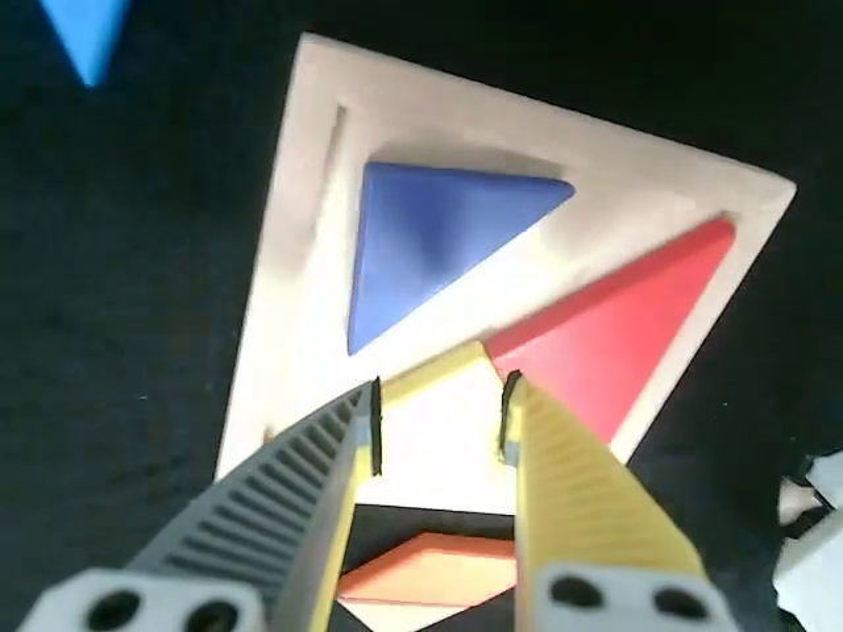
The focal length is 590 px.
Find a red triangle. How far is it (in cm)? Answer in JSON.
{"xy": [619, 331], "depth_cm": 17.3}
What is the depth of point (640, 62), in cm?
13.9
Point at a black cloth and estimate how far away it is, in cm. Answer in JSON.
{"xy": [133, 331], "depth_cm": 15.4}
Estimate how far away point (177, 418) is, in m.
0.168
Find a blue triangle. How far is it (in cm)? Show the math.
Location: (422, 237)
Edges: (382, 162), (463, 274)
Apparent size = √((463 - 382)² + (274 - 162)²) = 138 px
Real size ≈ 3.6 cm
Depth = focal length · real size / apparent size = 590 · 3.6 / 138 = 15.4 cm
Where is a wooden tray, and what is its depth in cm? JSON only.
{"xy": [283, 263], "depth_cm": 14.9}
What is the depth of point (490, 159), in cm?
14.4
